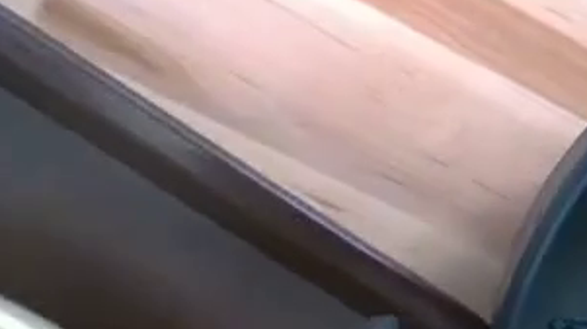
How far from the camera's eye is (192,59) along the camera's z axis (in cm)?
17.4

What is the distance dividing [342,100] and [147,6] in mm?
53

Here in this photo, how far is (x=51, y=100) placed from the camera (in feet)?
0.549

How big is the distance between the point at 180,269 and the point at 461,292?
0.077 m

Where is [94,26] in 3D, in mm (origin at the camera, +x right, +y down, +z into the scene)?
(-48, -34, 177)

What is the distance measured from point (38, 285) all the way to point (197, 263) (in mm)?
43

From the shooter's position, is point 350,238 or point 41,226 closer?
point 350,238

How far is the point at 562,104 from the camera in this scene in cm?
16.1

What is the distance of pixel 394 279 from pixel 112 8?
98 mm

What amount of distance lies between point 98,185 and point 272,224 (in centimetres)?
5.1

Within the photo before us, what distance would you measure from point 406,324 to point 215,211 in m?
0.058

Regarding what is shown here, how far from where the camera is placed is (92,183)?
18.1 cm

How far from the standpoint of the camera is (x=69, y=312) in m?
0.186

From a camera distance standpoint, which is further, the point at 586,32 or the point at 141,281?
the point at 141,281

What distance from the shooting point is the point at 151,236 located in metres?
0.180

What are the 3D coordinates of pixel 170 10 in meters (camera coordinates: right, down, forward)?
(-0.029, -0.038, 0.174)

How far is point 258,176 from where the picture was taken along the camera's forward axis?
0.164 metres

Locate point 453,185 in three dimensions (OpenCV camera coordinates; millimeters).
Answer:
(43, 6, 168)

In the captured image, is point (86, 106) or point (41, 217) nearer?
point (86, 106)

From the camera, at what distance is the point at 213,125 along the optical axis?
0.576 feet

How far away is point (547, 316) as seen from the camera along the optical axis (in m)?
0.130
